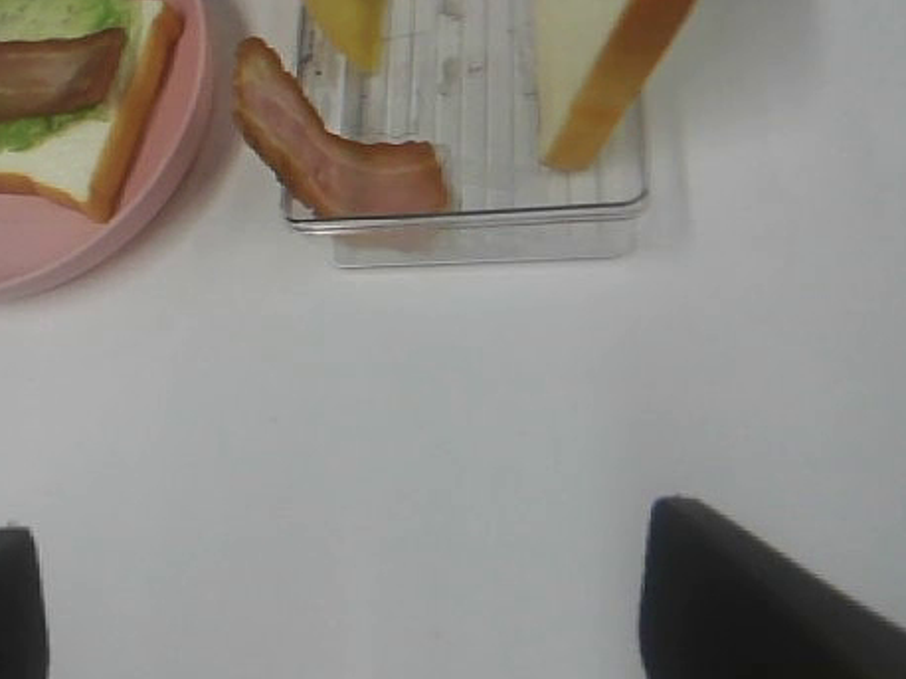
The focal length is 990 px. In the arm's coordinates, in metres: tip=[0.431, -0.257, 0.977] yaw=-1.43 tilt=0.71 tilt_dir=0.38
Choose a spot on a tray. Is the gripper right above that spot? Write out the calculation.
Tray: at (483, 214)
Going straight down, the gripper lands at: (443, 629)
Offset right in the image ≈ 0.022 m
Offset up in the image ≈ 0.139 m
Image right, in the arm's axes = (cos(yaw), sin(yaw)) = (cos(-1.43), sin(-1.43)) = (0.140, -0.990)
Image up, in the arm's axes = (-sin(yaw), cos(yaw)) = (0.990, 0.140)
Move = offset right * image right + offset up * image up = 0.022 * (0.140, -0.990) + 0.139 * (0.990, 0.140) = (0.141, -0.002) m
Target = tip + move = (0.431, -0.257) + (0.141, -0.002) = (0.572, -0.259) m
Length of the move = sqrt(0.141^2 + (-0.002)^2) = 0.141 m
Lined up (within 0.02 m)? 0.141 >= 0.02, so no
